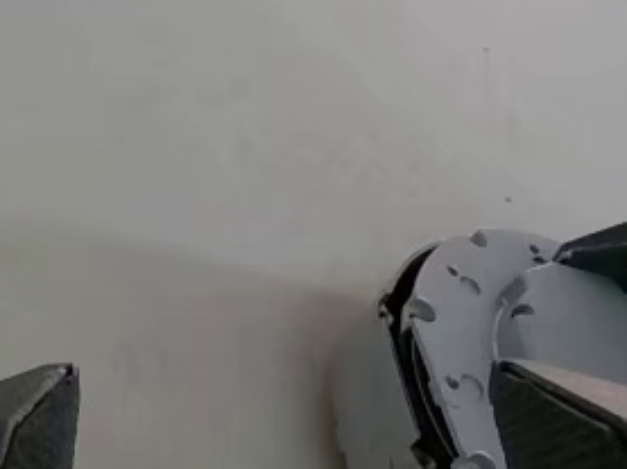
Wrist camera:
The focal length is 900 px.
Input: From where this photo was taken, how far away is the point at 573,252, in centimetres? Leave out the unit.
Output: 21.0
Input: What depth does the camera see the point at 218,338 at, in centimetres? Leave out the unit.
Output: 20.0
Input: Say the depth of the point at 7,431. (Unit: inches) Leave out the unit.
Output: 2.9
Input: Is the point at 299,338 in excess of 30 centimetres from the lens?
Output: No
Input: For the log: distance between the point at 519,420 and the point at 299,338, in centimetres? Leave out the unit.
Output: 11.5
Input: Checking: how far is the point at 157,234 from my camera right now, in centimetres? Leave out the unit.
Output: 21.6
